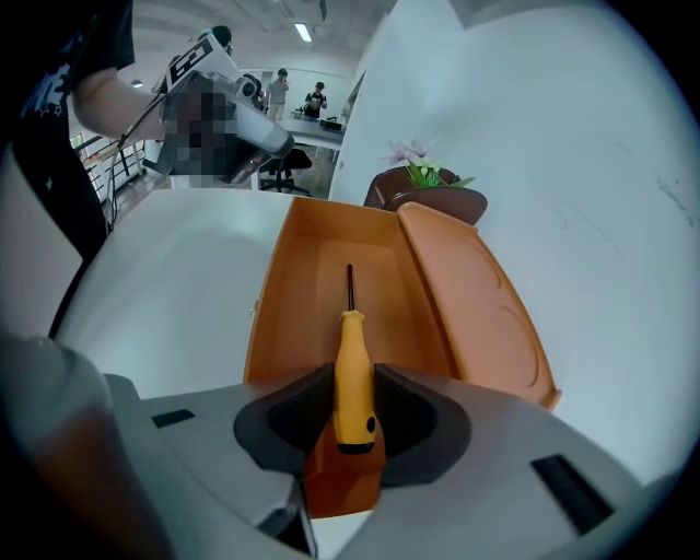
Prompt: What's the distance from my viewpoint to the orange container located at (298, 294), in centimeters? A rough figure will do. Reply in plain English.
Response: From where the picture was taken, the orange container located at (298, 294) is about 15 cm away.

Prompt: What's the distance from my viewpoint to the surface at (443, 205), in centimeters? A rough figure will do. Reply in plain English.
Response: From where the picture was taken, the surface at (443, 205) is about 20 cm away.

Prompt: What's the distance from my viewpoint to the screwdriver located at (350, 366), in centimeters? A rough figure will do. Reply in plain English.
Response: From where the picture was taken, the screwdriver located at (350, 366) is about 10 cm away.

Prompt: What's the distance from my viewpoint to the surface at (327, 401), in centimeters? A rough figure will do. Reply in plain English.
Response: From where the picture was taken, the surface at (327, 401) is about 9 cm away.

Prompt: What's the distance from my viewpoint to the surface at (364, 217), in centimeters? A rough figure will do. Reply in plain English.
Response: From where the picture was taken, the surface at (364, 217) is about 19 cm away.

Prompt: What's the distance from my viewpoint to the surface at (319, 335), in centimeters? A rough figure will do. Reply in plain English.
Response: From where the picture was taken, the surface at (319, 335) is about 14 cm away.

